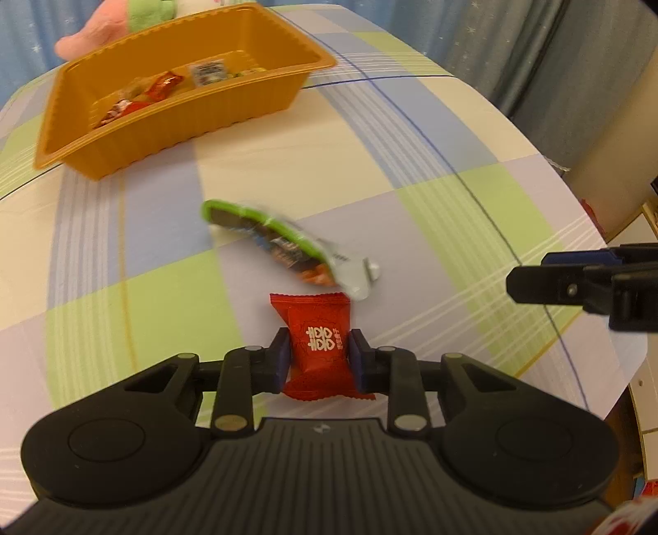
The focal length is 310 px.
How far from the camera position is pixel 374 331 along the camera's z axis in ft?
0.603

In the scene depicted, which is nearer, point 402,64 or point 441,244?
point 441,244

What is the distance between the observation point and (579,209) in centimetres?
26.9

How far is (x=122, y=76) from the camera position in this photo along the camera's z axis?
27.3 centimetres

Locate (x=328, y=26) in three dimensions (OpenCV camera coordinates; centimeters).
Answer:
(1.2, -42.3, 43.5)

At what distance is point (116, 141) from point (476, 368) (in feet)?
0.888

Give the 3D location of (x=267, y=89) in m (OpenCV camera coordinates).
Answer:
(-0.048, -0.151, 0.238)

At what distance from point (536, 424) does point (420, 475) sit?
0.104 ft

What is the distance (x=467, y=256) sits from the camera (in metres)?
0.218

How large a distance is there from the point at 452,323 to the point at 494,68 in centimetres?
124.0

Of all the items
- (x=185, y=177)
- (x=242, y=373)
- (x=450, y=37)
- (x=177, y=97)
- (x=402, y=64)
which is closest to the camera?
(x=242, y=373)

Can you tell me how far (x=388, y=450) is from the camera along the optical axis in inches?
2.05

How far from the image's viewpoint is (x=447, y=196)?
24.7 centimetres

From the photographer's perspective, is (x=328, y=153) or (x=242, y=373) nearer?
(x=242, y=373)

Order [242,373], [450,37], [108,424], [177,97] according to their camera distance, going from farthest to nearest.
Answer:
[450,37] → [177,97] → [242,373] → [108,424]

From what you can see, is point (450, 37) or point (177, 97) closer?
point (177, 97)

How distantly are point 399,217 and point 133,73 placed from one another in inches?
14.32

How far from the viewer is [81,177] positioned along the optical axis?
0.223 meters

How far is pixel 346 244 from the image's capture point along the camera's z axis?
0.699 ft

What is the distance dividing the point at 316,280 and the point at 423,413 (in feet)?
0.408

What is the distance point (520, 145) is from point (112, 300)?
451 millimetres

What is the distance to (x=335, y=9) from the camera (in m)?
0.512

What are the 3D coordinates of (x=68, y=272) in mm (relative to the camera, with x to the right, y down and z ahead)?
(-197, 9, 178)
